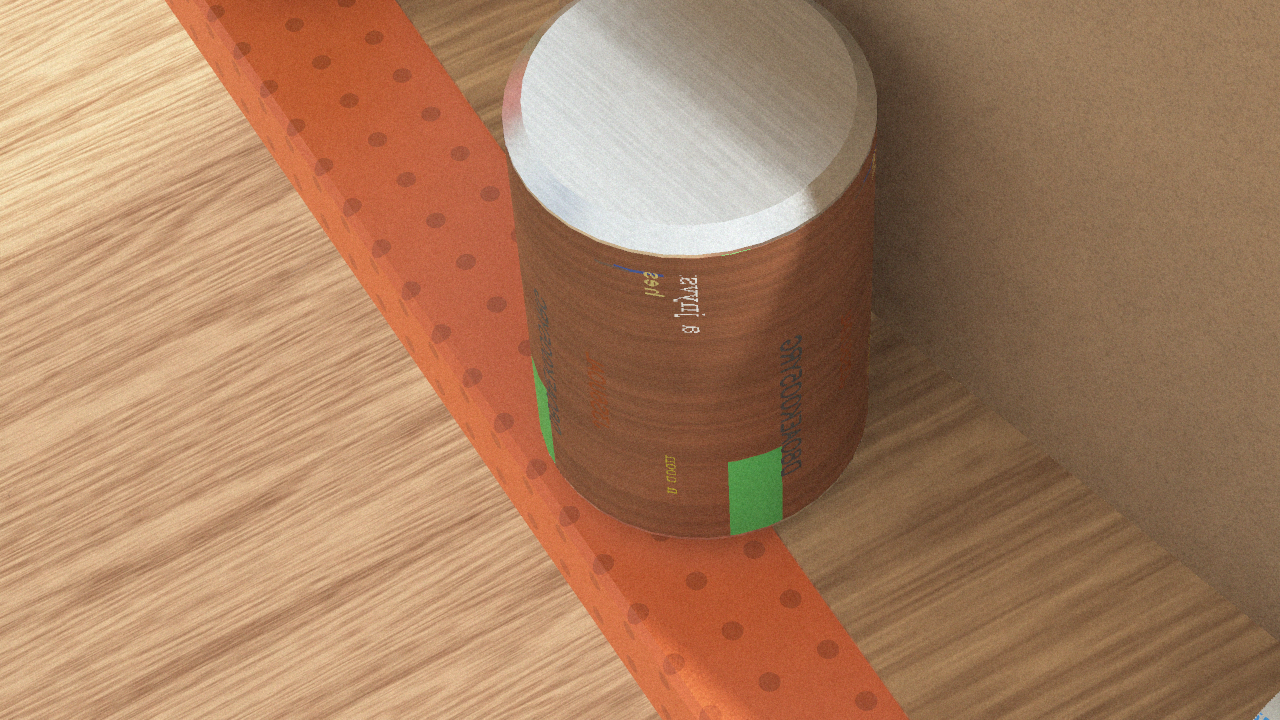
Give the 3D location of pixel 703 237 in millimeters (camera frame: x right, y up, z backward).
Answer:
(12, 23, -566)

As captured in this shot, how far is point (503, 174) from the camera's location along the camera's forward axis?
71.8cm

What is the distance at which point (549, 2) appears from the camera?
29.44 inches

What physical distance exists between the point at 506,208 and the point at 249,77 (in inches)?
3.12

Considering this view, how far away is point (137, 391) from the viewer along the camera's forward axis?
1741mm

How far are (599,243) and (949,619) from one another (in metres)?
0.128

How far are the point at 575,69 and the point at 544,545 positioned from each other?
0.457 ft

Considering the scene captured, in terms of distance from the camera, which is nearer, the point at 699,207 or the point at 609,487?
the point at 699,207

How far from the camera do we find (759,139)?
0.577 metres

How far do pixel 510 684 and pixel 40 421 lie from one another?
0.331 metres

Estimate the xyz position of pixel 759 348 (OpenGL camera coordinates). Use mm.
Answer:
(24, 2, -595)

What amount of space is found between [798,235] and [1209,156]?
0.260 feet

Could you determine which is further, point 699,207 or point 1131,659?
point 1131,659

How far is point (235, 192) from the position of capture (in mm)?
1824

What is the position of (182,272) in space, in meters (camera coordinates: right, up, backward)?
(-0.274, 0.052, -1.790)

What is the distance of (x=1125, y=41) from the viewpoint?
1.785ft

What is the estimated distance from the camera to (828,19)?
1.952 ft

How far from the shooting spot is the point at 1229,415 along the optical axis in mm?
594

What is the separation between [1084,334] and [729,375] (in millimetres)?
77

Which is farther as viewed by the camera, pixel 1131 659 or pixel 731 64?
pixel 1131 659

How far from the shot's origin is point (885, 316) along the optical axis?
2.244ft
